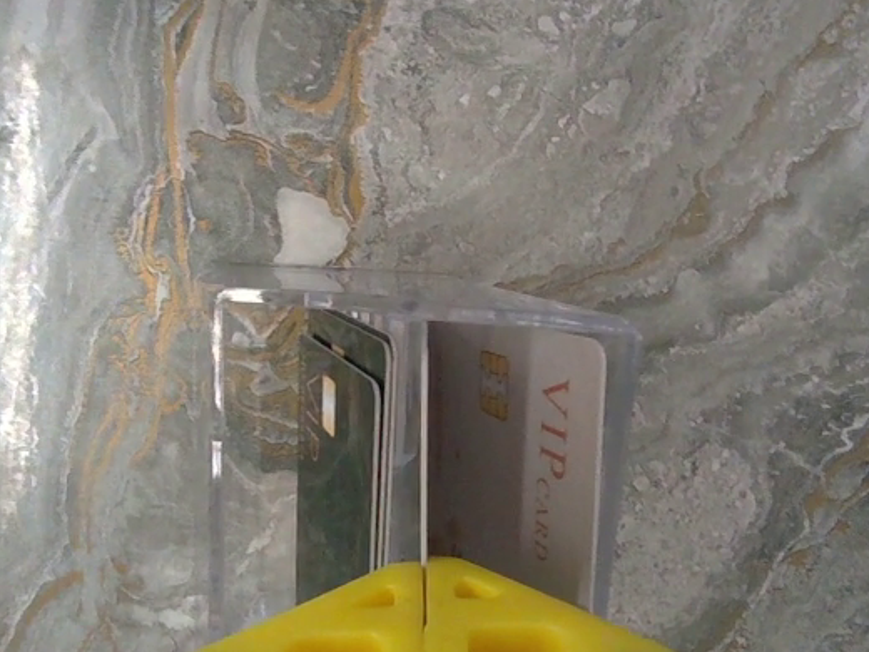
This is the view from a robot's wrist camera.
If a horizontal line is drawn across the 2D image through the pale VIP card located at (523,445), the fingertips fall below it.
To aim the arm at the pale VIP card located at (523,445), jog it 0.6 inches right and 0.6 inches up.
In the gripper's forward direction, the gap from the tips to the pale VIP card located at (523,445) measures 0.6 inches.
